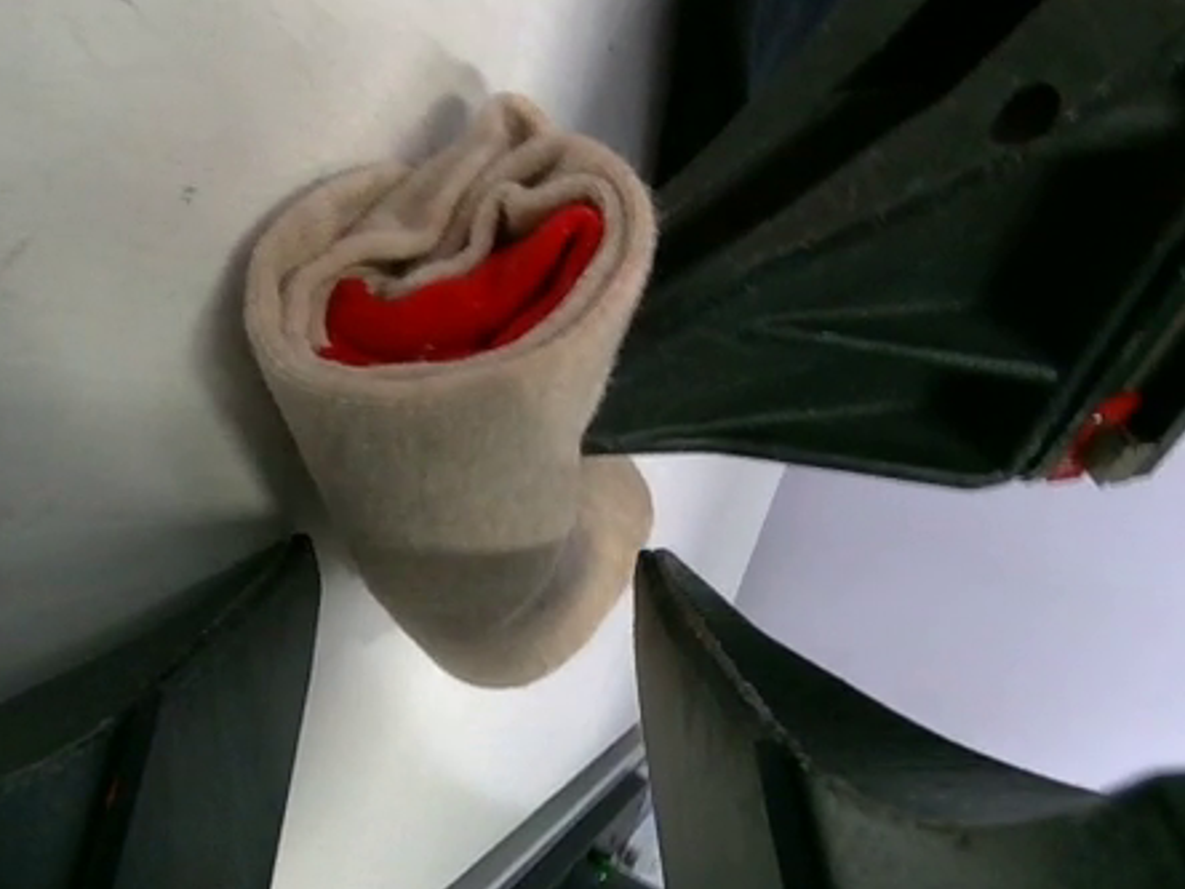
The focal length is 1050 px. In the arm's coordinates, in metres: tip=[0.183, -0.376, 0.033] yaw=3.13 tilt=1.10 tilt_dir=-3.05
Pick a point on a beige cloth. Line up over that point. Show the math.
Beige cloth: pixel (497, 540)
Where the gripper would land: (467, 566)
Gap right in the picture: about -0.005 m (measured in the arm's xy plane; from this camera angle, the point appears right of the landing spot)
Gap up in the picture: about 0.015 m
Picture right, in the arm's axes = (cos(yaw), sin(yaw)) = (cos(3.13), sin(3.13)) = (-1.000, 0.012)
Picture up, in the arm's axes = (-sin(yaw), cos(yaw)) = (-0.012, -1.000)
Move = gap right * picture right + gap up * picture up = -0.005 * (-1.000, 0.012) + 0.015 * (-0.012, -1.000) = (0.005, -0.015) m
New position = tip + move = (0.183, -0.376) + (0.005, -0.015) = (0.188, -0.391) m
Distance to move = sqrt(0.005^2 + (-0.015)^2) = 0.016 m
Lined up before the move (within 0.02 m)? 0.016 < 0.02, so yes
